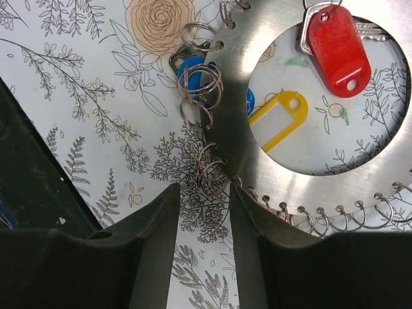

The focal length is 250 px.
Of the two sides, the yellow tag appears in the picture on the right.
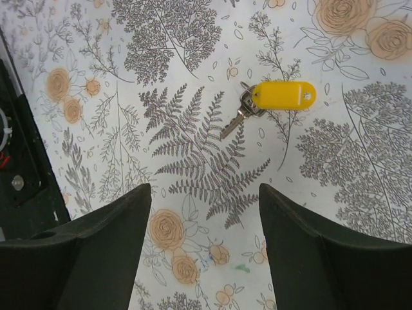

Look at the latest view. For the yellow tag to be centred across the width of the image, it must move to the left.
